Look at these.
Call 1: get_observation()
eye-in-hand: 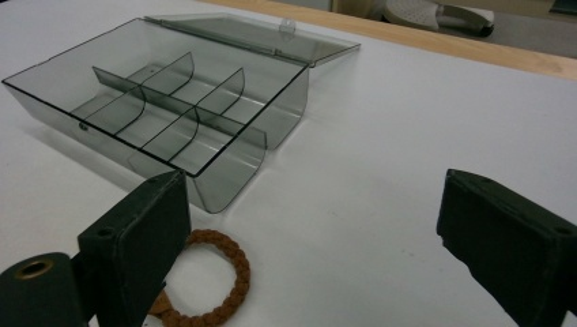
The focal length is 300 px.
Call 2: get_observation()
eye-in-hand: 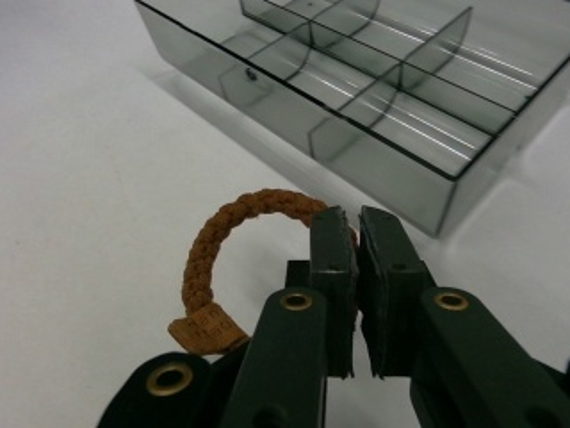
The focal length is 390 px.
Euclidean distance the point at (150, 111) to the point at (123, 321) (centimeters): 11.8
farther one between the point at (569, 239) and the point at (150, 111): point at (150, 111)
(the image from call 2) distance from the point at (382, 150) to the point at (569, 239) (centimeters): 8.4
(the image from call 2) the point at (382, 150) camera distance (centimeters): 12.1
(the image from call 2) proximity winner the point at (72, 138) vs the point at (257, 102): point at (257, 102)
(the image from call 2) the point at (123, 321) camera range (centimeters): 14.5
